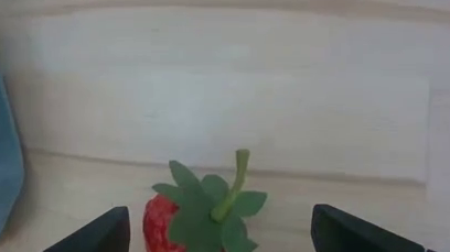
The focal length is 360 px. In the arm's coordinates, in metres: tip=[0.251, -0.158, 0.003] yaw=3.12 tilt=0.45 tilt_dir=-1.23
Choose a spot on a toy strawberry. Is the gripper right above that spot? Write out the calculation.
Toy strawberry: pixel (197, 233)
Spot straight below the gripper: (222, 218)
Gap right in the image ≈ -0.006 m
Gap up in the image ≈ -0.003 m
Image right, in the arm's axes = (cos(yaw), sin(yaw)) = (cos(3.12), sin(3.12)) = (-1.000, 0.022)
Image up, in the arm's axes = (-sin(yaw), cos(yaw)) = (-0.022, -1.000)
Move = gap right × image right + gap up × image up = -0.006 × (-1.000, 0.022) + (-0.003) × (-0.022, -1.000) = (0.006, 0.003) m
Target = tip + move = (0.251, -0.158) + (0.006, 0.003) = (0.257, -0.155) m
Distance to move = √(0.006² + 0.003²) = 0.007 m
Lined up (within 0.02 m)? 0.007 < 0.02, so yes
